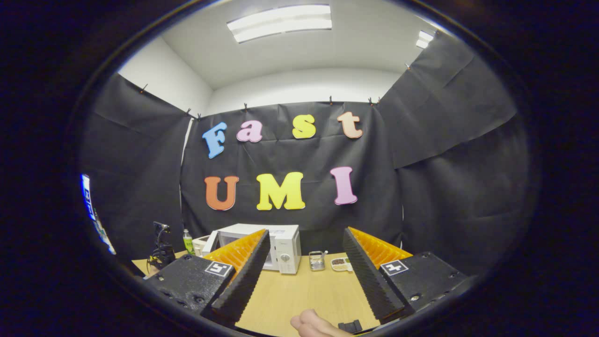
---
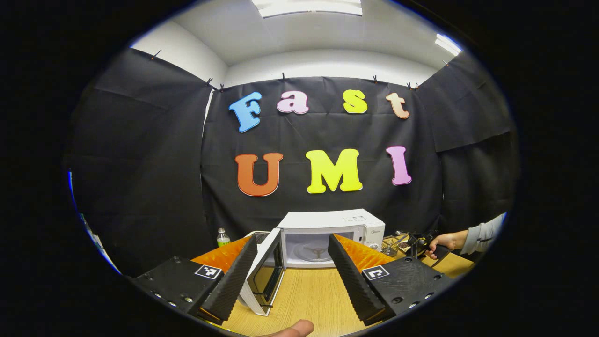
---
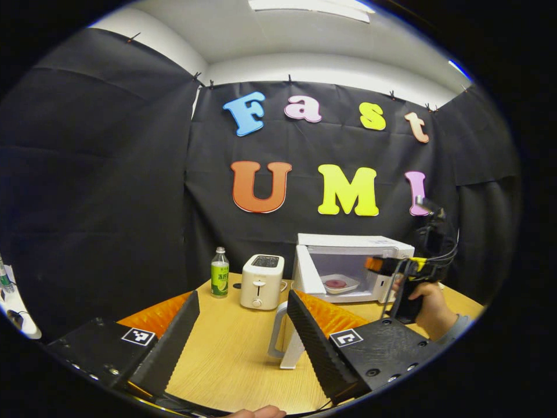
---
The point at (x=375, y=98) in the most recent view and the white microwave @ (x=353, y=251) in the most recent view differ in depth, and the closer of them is the white microwave @ (x=353, y=251) in the most recent view.
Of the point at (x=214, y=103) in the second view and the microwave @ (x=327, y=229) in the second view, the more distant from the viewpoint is the point at (x=214, y=103) in the second view.
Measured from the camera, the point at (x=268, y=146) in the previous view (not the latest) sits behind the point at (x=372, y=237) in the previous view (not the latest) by 50.3 cm.
